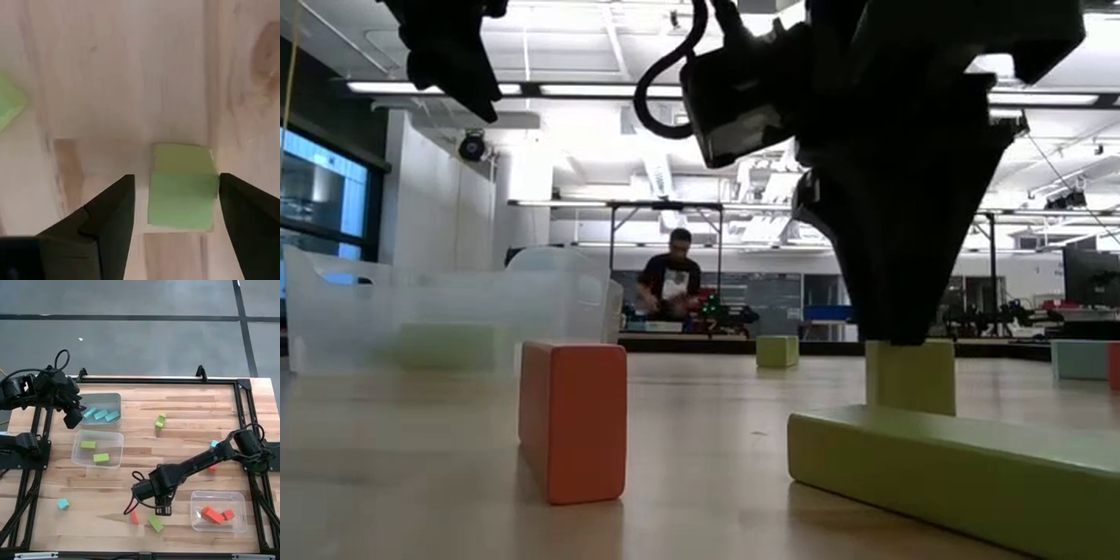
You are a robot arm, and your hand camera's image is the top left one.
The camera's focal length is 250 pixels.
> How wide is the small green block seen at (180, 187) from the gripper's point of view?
Close to 2.9 centimeters.
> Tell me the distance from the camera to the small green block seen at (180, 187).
That's 10.6 centimeters.
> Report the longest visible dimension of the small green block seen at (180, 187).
Looks like 4.3 centimeters.
